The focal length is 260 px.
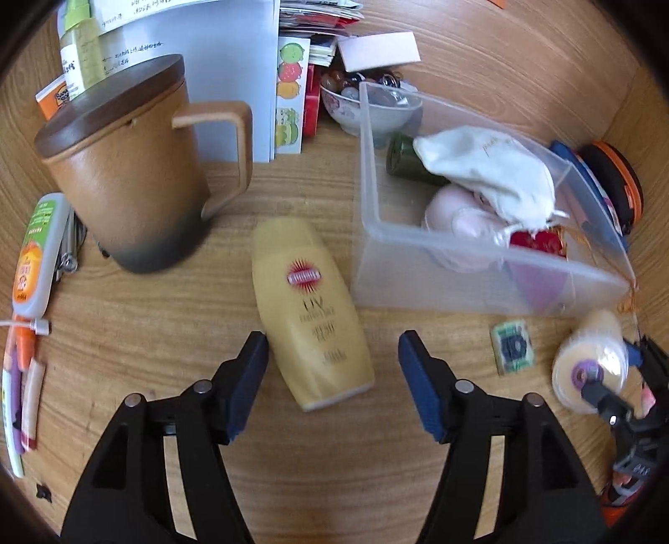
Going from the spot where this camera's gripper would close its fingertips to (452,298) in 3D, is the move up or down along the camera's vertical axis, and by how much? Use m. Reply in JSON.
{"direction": "up", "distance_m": 0.019}

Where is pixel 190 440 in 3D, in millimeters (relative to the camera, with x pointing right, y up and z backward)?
(-38, -45, -49)

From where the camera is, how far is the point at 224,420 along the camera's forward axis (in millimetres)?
62

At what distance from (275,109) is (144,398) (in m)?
0.204

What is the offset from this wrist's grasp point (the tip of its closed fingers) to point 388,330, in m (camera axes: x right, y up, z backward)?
(0.031, 0.000, -0.012)

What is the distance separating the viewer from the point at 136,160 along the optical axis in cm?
7.7

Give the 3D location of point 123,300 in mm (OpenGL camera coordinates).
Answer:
(-139, -20, -126)

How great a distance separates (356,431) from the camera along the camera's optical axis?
0.112 m

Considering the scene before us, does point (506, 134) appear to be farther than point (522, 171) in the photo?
Yes

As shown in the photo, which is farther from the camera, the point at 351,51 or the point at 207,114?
the point at 351,51

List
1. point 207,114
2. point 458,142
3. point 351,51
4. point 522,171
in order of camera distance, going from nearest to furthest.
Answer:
point 207,114 < point 522,171 < point 458,142 < point 351,51

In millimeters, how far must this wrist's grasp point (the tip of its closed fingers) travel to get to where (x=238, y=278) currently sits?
67

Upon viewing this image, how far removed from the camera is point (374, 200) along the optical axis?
89mm

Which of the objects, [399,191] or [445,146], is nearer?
[445,146]

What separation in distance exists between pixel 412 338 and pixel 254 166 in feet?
0.601

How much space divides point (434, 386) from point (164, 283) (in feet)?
0.518

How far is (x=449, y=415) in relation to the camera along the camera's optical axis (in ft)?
0.212

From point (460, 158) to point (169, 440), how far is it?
22.3 cm

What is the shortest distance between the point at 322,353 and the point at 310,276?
1.45 inches

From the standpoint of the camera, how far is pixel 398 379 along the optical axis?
128mm

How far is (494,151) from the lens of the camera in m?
0.117

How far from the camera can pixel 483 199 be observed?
0.460 ft

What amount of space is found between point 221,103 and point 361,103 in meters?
0.086

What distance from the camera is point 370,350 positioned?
136mm

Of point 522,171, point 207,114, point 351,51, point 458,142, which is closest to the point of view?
point 207,114

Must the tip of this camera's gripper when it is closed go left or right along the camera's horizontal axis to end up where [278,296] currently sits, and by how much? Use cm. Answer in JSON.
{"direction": "left", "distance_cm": 2.6}

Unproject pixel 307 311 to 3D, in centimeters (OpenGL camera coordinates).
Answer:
(-1.2, -1.8, -11.5)
